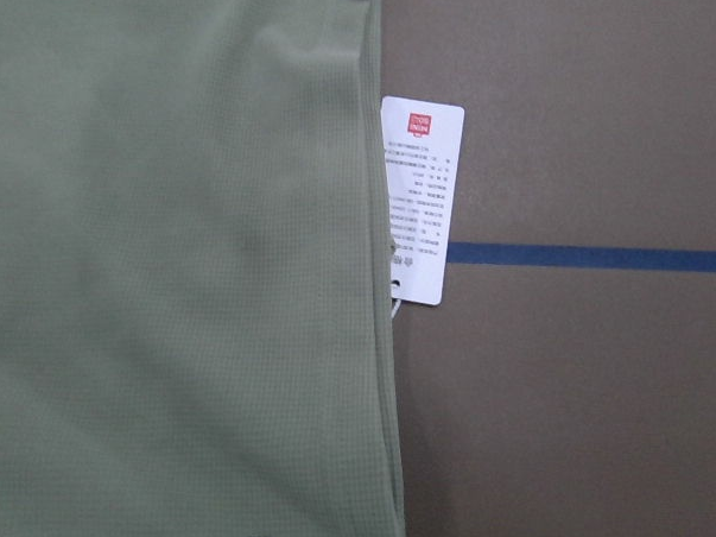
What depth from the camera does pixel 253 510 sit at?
0.205 meters

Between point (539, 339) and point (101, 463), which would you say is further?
point (539, 339)

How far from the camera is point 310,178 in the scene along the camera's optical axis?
0.815ft

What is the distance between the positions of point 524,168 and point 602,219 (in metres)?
0.043

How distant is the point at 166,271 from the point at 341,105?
11.4 cm

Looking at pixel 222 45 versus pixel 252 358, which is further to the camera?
pixel 222 45

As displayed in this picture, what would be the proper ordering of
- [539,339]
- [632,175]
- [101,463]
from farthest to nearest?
[632,175] → [539,339] → [101,463]

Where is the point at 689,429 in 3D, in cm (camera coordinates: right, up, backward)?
(13.5, -6.5, -22.4)

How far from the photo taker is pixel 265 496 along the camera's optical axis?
207mm

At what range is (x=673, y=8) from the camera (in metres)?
0.296

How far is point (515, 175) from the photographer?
0.259 metres

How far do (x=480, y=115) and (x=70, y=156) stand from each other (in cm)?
19.4

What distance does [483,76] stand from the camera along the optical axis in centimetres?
27.6

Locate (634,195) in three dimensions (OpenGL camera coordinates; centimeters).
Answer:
(13.0, 3.4, -25.7)

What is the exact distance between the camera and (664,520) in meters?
0.212

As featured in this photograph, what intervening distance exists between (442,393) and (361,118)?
0.134 metres

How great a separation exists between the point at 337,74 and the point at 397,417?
0.167 metres

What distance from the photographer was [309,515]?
0.675ft

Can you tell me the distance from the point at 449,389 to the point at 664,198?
138 millimetres

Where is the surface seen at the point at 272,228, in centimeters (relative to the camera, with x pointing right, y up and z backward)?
(-3.7, 1.7, -24.0)

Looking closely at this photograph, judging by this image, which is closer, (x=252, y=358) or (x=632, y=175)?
(x=252, y=358)

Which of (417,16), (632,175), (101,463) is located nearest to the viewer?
(101,463)

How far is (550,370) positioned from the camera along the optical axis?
0.753 ft
